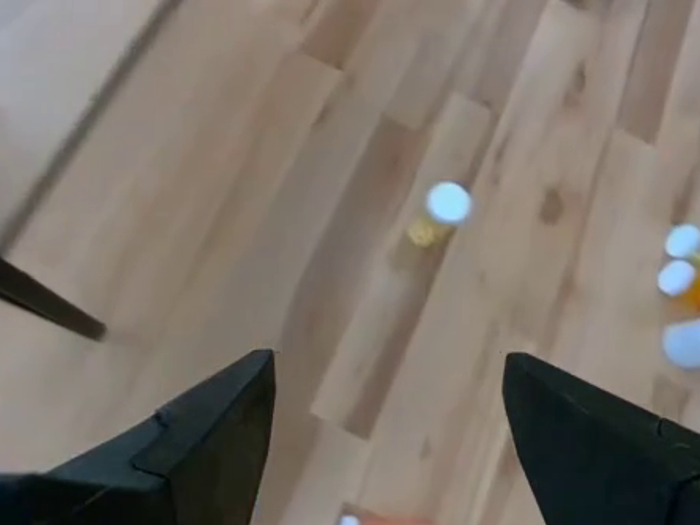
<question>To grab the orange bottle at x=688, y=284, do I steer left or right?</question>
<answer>Right.</answer>
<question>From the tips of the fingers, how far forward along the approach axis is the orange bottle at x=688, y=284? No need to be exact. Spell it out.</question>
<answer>Twenty-eight centimetres.</answer>
